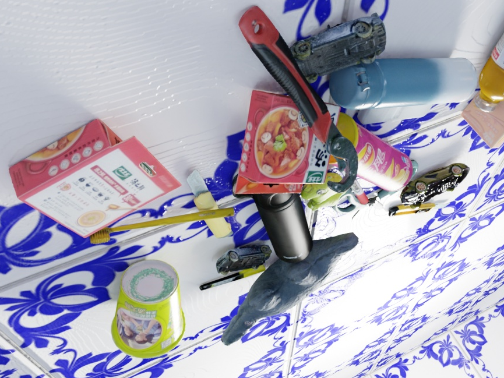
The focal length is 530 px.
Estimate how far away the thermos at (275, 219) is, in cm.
81.5
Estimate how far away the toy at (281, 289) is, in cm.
98.8
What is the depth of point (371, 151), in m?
0.762
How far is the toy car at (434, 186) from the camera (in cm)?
105.7
